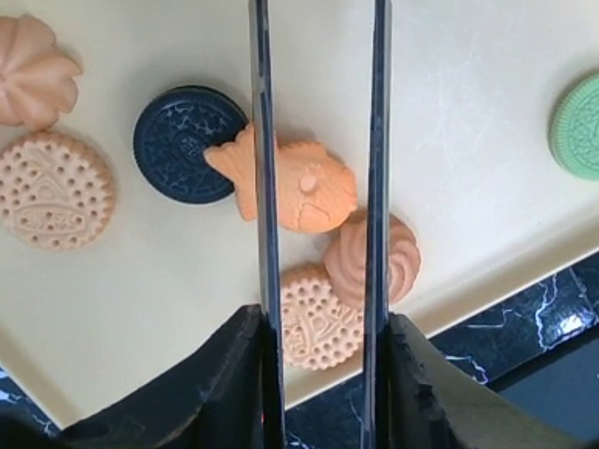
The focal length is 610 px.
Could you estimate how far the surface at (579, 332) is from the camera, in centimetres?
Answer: Somewhere near 28.2 centimetres.
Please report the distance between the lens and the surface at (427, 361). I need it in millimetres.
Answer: Somewhere near 106 millimetres.
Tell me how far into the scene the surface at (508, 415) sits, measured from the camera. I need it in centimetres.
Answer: I'd estimate 8.1 centimetres.
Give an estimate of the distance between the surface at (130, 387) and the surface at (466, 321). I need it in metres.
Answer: About 0.163 metres apart.
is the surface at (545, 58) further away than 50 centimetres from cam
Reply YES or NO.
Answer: NO.
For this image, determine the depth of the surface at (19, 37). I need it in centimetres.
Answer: 22.5 centimetres, roughly.
